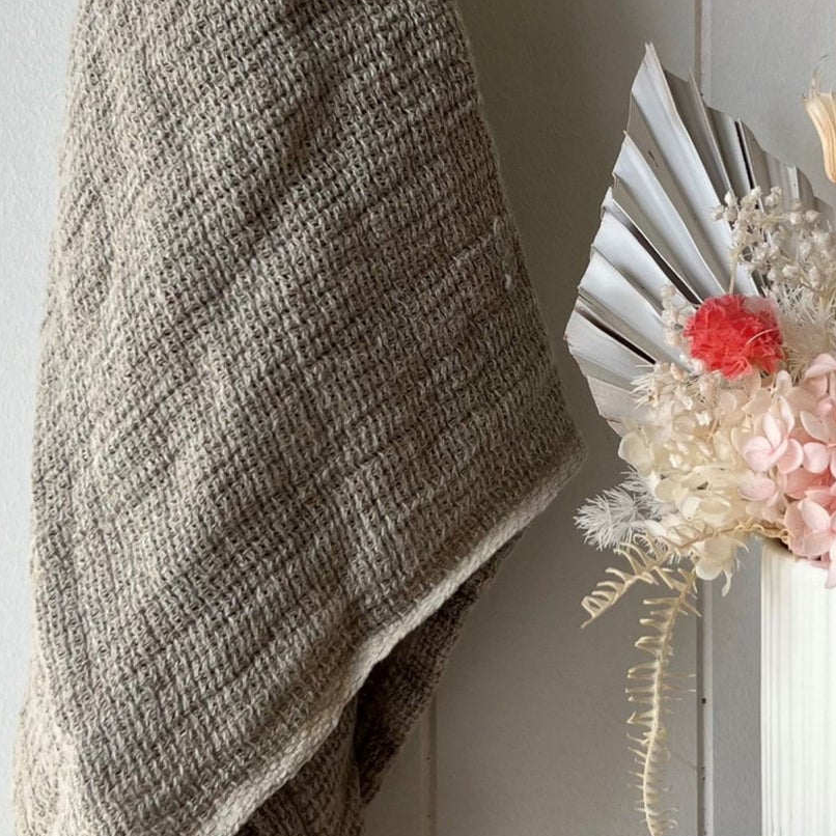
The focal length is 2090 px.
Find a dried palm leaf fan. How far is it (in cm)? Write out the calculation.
Location: (665, 231)
Endpoints: (601, 411), (709, 108)
Span in pixels = √((709 - 601)² + (411 - 108)²) = 322 px
True span ≈ 11.6 cm
Distance = focal length · true span / span in pixels = 2090 · 11.6 / 322 = 75.3 cm
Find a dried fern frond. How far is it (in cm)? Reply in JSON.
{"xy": [653, 711], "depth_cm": 68.9}
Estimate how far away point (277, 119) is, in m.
0.69
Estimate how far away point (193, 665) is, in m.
0.68
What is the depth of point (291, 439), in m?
0.69
